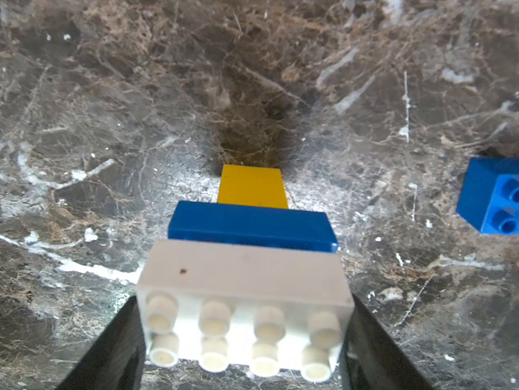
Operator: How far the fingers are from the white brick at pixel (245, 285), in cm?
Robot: 2.0 centimetres
